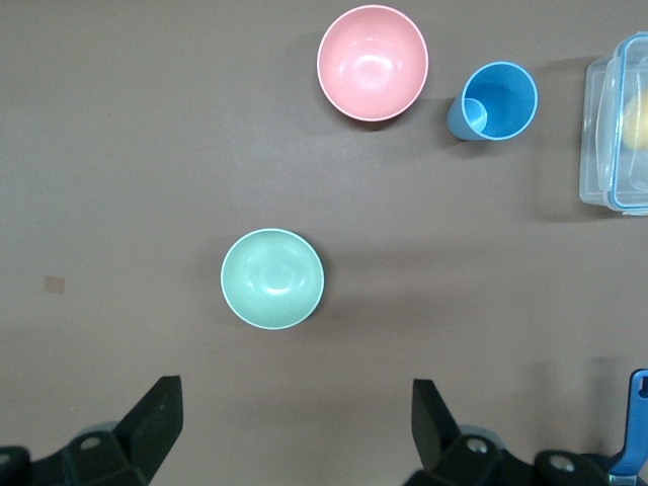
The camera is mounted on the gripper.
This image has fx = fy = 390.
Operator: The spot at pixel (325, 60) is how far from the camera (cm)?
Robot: 49.6
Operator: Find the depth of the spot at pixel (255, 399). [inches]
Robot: 23.3
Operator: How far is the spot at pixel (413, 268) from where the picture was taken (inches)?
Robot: 22.2
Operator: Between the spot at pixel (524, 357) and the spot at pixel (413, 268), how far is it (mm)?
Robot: 217
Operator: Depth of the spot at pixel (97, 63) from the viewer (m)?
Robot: 0.533
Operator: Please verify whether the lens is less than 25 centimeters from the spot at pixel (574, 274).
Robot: no
